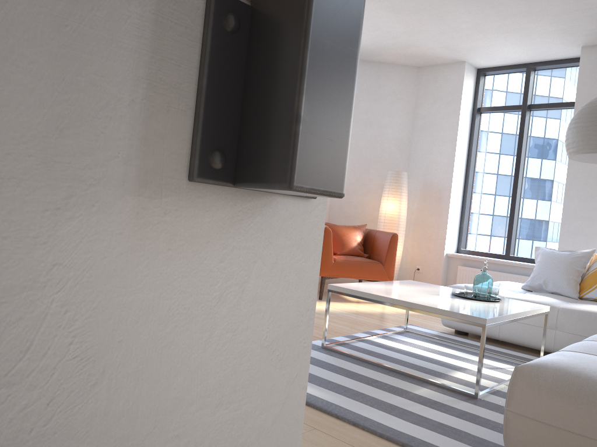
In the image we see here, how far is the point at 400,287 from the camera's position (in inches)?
147

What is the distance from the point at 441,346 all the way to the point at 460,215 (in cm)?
315

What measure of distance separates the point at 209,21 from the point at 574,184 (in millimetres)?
6016

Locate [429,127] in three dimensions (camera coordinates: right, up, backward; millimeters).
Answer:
(1698, 1244, -6708)

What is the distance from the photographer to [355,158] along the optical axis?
6848mm

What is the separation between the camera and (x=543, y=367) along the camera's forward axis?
195 cm

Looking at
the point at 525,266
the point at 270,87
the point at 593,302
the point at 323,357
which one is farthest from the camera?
the point at 525,266

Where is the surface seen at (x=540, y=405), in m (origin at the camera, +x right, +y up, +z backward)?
(0.89, -0.67, -1.90)

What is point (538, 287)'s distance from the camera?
15.0 ft

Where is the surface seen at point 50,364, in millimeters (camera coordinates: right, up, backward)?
(-127, -73, -265)

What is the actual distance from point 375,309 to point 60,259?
16.9 ft

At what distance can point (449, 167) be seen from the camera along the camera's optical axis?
648cm

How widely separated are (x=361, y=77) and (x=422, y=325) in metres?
3.58

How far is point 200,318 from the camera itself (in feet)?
1.09

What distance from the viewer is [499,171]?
21.4 ft

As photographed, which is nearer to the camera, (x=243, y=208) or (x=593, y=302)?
(x=243, y=208)

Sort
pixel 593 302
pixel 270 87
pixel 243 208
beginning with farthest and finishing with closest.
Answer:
pixel 593 302 > pixel 243 208 > pixel 270 87

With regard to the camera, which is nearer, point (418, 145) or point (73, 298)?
point (73, 298)

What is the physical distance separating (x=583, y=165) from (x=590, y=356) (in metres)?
3.93

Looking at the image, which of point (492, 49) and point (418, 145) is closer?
point (492, 49)

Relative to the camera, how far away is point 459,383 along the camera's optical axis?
9.84 ft

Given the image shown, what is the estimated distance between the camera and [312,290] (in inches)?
16.3

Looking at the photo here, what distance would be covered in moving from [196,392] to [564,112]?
6.70 meters
